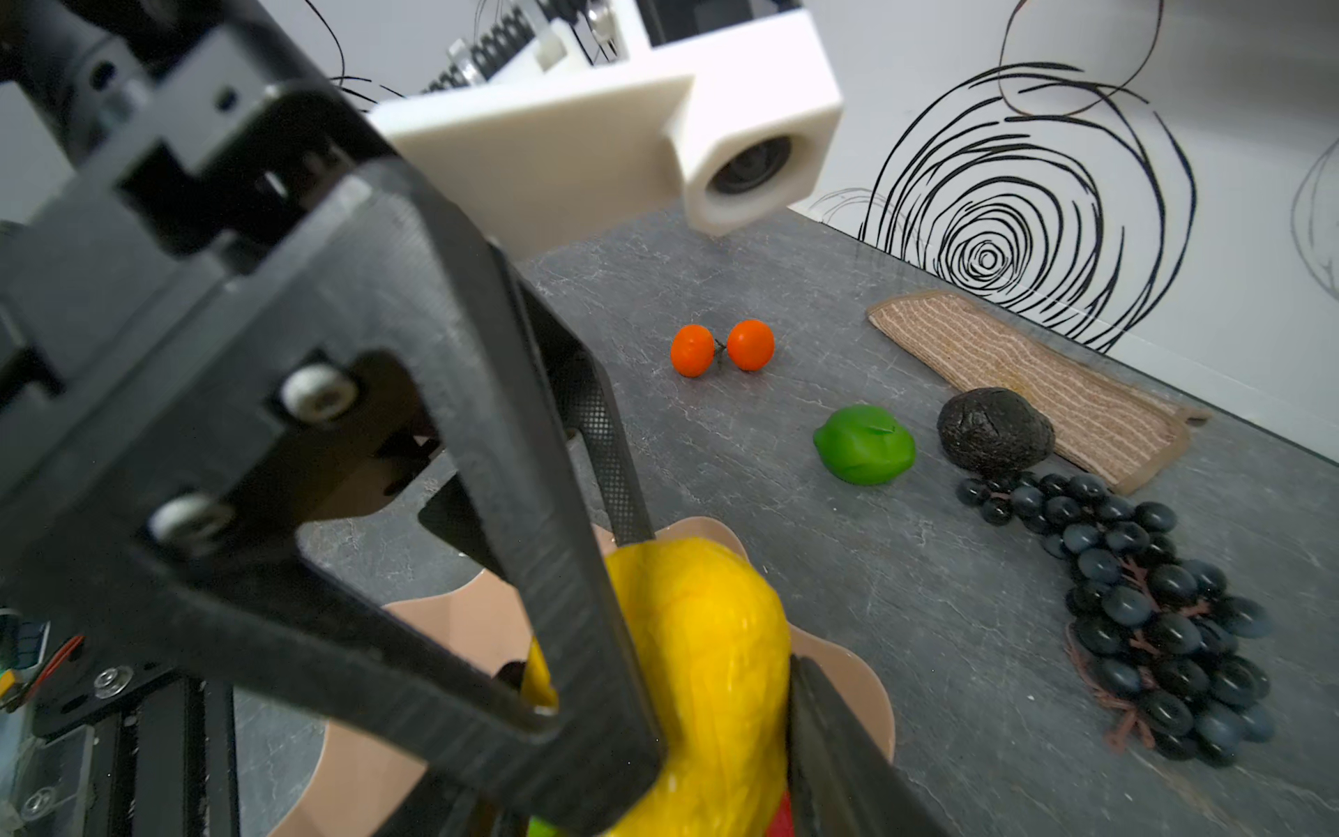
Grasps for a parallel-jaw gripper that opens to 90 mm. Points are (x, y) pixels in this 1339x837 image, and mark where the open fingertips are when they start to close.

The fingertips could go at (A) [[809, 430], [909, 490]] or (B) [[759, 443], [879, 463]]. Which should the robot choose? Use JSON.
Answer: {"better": "A", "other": "finger_hits_object"}

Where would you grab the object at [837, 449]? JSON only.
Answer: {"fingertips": [[797, 447], [921, 463]]}

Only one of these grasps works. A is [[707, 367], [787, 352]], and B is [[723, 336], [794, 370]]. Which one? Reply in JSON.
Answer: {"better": "B", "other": "blocked"}

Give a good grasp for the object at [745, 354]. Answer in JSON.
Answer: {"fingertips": [[729, 384], [778, 343]]}

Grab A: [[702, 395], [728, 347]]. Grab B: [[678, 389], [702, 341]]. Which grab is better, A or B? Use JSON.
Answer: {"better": "B", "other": "slips"}

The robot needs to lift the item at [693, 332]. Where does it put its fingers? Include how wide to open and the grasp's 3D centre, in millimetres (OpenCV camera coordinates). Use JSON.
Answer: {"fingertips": [[660, 362], [722, 365]], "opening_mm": 57, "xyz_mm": [34, -44, 433]}

